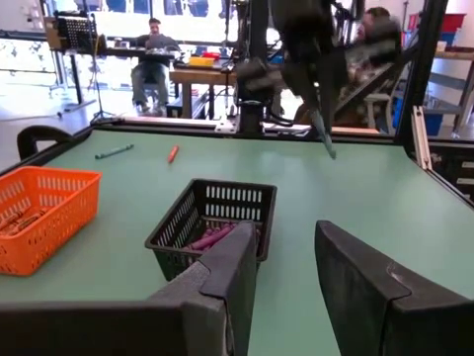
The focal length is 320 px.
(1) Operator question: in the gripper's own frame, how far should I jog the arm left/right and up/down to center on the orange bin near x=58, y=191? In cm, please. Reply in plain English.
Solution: The sideways and vertical offset from the gripper's axis to the orange bin near x=58, y=191 is 27.9 centimetres to the left and 10.5 centimetres down.
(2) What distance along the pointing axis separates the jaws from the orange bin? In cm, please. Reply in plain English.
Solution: The approach-axis offset between the TCP and the orange bin is 30.2 centimetres.
